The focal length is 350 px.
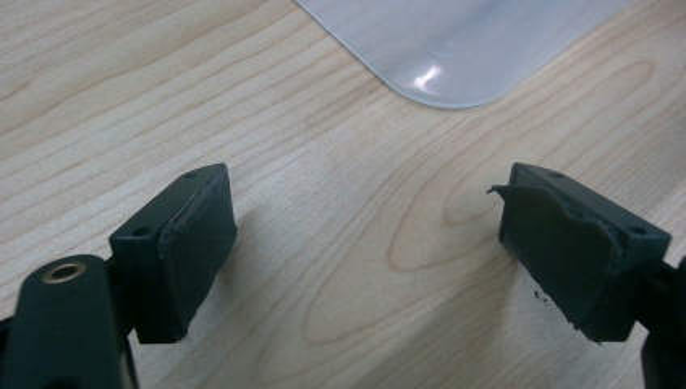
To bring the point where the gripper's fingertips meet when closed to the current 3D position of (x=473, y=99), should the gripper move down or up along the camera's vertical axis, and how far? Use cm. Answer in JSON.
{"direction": "up", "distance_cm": 4.1}

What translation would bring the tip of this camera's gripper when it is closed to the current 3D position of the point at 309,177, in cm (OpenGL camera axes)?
(-2.1, 1.2, -0.2)

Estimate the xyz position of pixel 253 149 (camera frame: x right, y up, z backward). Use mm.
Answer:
(-30, 15, -118)

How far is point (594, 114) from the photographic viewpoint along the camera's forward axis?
126 mm

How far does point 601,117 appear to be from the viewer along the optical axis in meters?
0.13

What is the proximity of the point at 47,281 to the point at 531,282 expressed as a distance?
0.378ft

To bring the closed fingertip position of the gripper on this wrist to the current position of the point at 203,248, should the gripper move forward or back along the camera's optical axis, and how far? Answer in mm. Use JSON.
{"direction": "back", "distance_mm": 35}

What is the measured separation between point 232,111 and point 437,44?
0.272 ft

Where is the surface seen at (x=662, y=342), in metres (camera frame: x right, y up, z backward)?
(0.056, -0.026, -0.061)

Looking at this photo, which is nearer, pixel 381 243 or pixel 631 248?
pixel 631 248

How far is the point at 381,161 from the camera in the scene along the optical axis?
0.12 meters

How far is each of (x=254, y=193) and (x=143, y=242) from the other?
0.166 ft

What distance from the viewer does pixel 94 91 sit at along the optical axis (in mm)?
127

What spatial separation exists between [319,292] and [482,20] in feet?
0.41

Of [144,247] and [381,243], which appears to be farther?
[381,243]

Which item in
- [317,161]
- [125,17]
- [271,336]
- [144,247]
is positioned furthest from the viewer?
[125,17]

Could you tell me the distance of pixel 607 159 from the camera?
119 mm

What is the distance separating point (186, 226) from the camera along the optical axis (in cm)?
7.1

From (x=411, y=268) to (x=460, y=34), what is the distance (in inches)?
3.80

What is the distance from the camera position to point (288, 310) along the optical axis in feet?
0.32

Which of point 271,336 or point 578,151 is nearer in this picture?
point 271,336

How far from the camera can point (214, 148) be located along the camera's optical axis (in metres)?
0.12

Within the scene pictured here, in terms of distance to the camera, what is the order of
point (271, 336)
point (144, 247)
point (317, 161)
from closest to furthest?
point (144, 247) < point (271, 336) < point (317, 161)

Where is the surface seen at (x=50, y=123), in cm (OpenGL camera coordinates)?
(-10.1, 2.4, -12.1)

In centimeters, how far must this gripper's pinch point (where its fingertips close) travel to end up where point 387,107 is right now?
4.0

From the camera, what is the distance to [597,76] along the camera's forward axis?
0.437 ft

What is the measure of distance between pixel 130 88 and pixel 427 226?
0.382ft
